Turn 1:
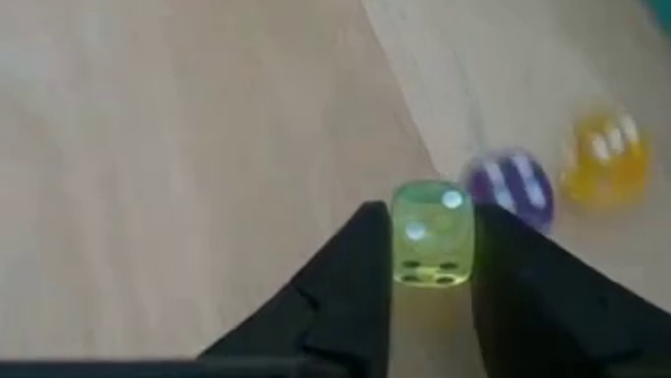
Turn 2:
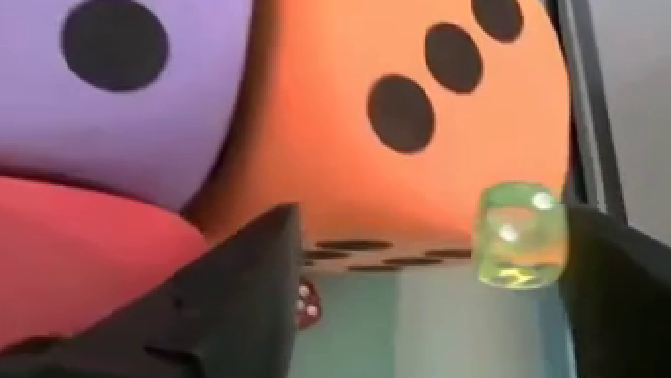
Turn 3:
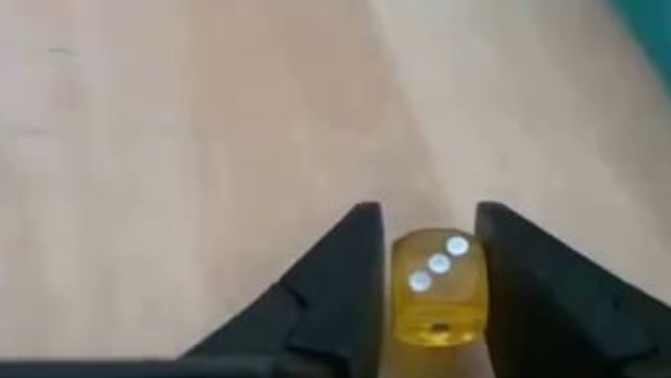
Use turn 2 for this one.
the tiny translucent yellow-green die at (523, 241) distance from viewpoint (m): 0.10
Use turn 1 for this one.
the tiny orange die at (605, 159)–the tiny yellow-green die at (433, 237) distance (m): 0.05
